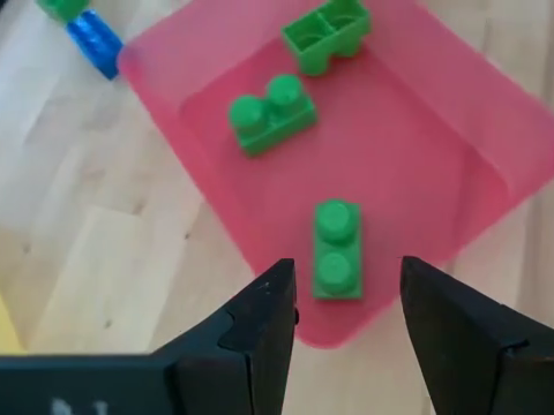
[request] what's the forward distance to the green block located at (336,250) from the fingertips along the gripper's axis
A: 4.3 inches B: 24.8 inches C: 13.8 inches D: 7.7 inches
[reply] A
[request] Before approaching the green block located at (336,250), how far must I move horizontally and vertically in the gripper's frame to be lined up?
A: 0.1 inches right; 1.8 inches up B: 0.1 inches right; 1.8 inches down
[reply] B
